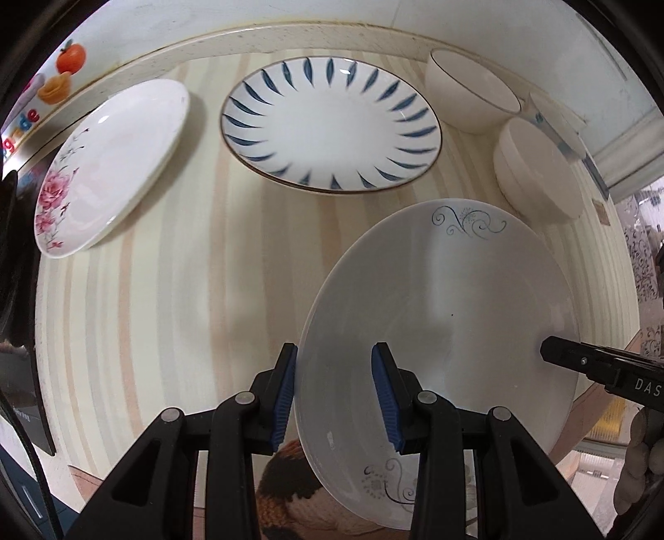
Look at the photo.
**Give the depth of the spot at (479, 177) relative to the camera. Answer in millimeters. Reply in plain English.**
The estimated depth of the spot at (479, 177) from the camera is 201 millimeters.

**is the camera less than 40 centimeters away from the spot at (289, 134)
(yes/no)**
yes

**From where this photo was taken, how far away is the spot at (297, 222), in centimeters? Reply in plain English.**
The spot at (297, 222) has a depth from the camera of 16.7 centimeters.

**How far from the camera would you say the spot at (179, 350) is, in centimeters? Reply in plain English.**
The distance between the lens and the spot at (179, 350) is 13.8 centimeters.

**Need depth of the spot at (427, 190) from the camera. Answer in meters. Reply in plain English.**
From the viewpoint of this photo, the spot at (427, 190) is 0.187 meters away.

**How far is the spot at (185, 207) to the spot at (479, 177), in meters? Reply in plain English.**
The direct distance between the spot at (185, 207) and the spot at (479, 177) works out to 0.258 meters.

